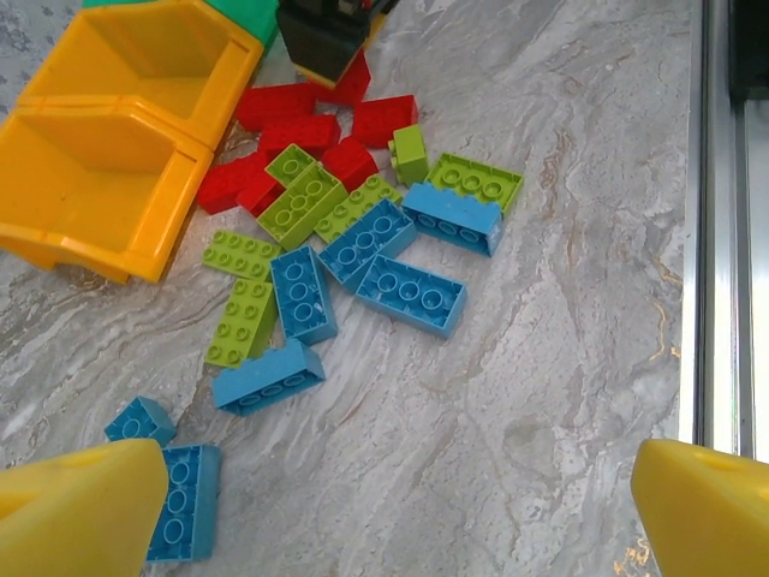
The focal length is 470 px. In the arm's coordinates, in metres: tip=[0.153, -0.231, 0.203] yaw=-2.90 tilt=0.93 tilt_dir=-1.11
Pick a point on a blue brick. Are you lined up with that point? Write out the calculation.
Blue brick: pixel (417, 297)
Where the gripper would land if lowered straight down: (494, 500)
Error right in the image: about -0.034 m
Error up in the image: about 0.116 m
Image right, in the arm's axes = (cos(yaw), sin(yaw)) = (cos(-2.90), sin(-2.90)) = (-0.971, -0.239)
Image up, in the arm's axes = (-sin(yaw), cos(yaw)) = (0.239, -0.971)
Move = error right * image right + error up * image up = -0.034 * (-0.971, -0.239) + 0.116 * (0.239, -0.971) = (0.061, -0.105) m
Goal = tip + move = (0.153, -0.231) + (0.061, -0.105) = (0.214, -0.336) m
Length of the move = sqrt(0.061^2 + (-0.105)^2) = 0.121 m
Lined up (within 0.02 m)? 0.121 >= 0.02, so no
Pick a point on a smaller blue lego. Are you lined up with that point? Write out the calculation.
Smaller blue lego: pixel (286, 372)
Where the gripper would land if lowered straight down: (494, 500)
Error right in the image: about -0.113 m
Error up in the image: about 0.071 m
Image right, in the arm's axes = (cos(yaw), sin(yaw)) = (cos(-2.90), sin(-2.90)) = (-0.971, -0.239)
Image up, in the arm's axes = (-sin(yaw), cos(yaw)) = (0.239, -0.971)
Move = error right * image right + error up * image up = -0.113 * (-0.971, -0.239) + 0.071 * (0.239, -0.971) = (0.127, -0.042) m
Goal = tip + move = (0.153, -0.231) + (0.127, -0.042) = (0.280, -0.273) m
Length of the move = sqrt(0.127^2 + (-0.042)^2) = 0.134 m
Lined up (within 0.02 m)? 0.134 >= 0.02, so no
